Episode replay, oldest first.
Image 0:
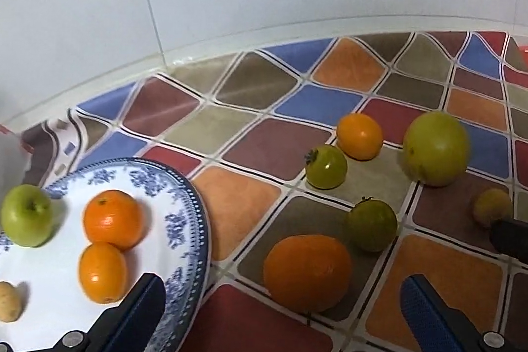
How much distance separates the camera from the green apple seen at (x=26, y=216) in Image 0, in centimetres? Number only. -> 17
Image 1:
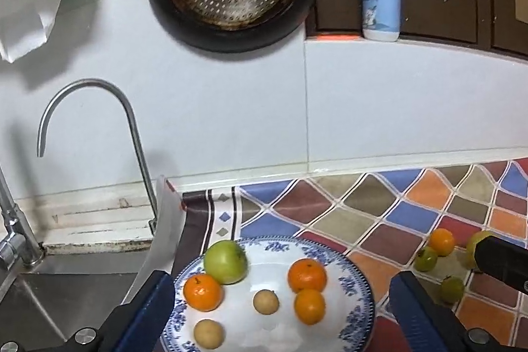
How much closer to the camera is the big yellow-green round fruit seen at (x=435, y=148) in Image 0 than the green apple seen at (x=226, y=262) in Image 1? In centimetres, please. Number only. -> 14
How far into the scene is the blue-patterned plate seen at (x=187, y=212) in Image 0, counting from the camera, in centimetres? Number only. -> 18
